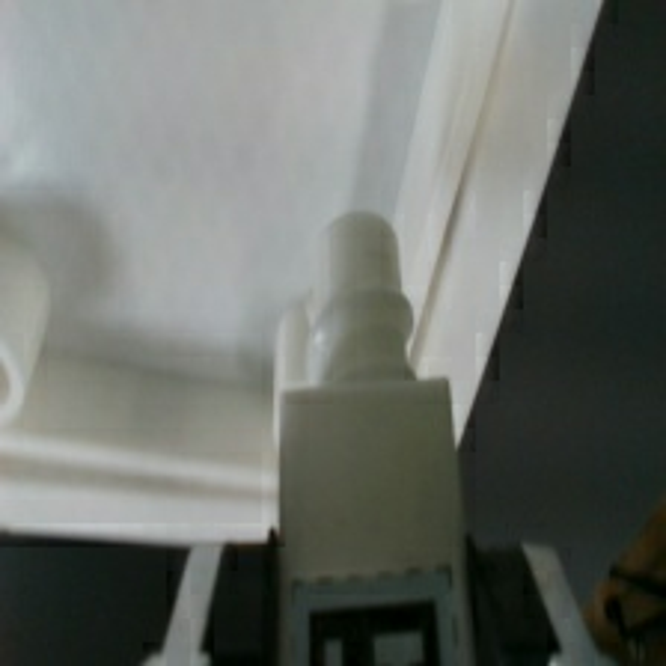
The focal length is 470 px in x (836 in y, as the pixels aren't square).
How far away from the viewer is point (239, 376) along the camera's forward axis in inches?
7.44

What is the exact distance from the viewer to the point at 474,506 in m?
0.233

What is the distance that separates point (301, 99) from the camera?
14.5cm

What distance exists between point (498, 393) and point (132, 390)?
151 mm

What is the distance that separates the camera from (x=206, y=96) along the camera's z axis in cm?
14.2

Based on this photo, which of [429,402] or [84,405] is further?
[84,405]

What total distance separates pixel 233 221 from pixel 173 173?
0.81 inches

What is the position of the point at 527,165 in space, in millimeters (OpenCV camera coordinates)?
(52, -25, 130)

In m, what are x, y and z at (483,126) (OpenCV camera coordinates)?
(0.039, -0.030, 0.126)

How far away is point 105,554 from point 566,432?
220mm

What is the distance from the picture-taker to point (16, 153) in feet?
0.478

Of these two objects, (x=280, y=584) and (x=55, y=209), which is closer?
(x=280, y=584)

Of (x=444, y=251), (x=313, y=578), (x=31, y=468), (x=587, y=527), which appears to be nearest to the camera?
(x=313, y=578)

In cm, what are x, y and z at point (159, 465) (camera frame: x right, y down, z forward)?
(-6.9, 3.0, 18.1)

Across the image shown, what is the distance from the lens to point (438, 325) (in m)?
0.150

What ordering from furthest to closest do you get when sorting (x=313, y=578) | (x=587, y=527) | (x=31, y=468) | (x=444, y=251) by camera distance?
(x=587, y=527) > (x=31, y=468) > (x=444, y=251) > (x=313, y=578)

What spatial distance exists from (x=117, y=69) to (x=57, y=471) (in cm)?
8.9

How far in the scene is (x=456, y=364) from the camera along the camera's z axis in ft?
0.512

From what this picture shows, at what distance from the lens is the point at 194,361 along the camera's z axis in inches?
7.26

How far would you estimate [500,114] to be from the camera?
125 mm

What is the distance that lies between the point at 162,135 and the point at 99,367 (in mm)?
67

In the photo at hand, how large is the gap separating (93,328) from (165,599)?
0.106m
